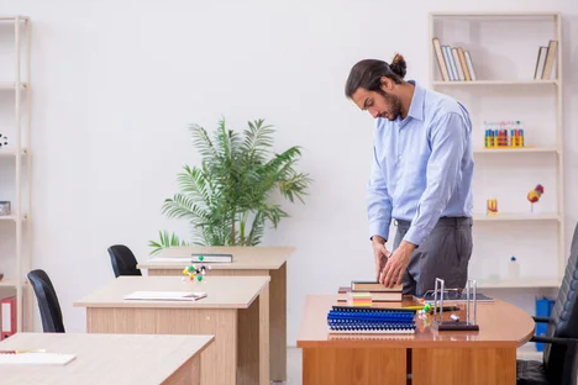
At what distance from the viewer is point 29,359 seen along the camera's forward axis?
2874mm

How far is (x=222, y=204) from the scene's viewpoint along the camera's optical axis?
712 centimetres

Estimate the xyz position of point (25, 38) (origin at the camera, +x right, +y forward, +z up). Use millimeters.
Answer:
(-2036, 7635, 1188)

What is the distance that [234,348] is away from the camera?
416 centimetres

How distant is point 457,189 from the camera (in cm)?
398

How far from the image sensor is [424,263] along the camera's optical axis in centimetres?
396

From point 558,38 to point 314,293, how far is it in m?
2.57

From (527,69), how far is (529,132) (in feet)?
1.53

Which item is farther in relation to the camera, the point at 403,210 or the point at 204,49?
the point at 204,49

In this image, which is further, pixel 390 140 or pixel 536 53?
pixel 536 53

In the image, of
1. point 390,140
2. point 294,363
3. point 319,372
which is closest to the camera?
point 319,372

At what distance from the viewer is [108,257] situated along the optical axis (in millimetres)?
7700

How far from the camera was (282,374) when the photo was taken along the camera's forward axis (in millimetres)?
6367

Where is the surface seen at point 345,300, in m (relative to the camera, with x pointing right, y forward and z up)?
(0.22, 3.83, -0.42)

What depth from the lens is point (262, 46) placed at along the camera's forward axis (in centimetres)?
756

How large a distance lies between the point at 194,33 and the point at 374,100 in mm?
3929

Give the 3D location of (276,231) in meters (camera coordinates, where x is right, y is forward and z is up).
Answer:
(-0.10, 7.57, -0.30)

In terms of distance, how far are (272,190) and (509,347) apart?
4548mm

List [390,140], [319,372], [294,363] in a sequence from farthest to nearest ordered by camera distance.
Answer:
1. [294,363]
2. [390,140]
3. [319,372]

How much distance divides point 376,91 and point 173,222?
3992 mm

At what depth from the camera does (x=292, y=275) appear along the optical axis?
758 centimetres

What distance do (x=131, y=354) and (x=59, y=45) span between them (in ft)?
16.6
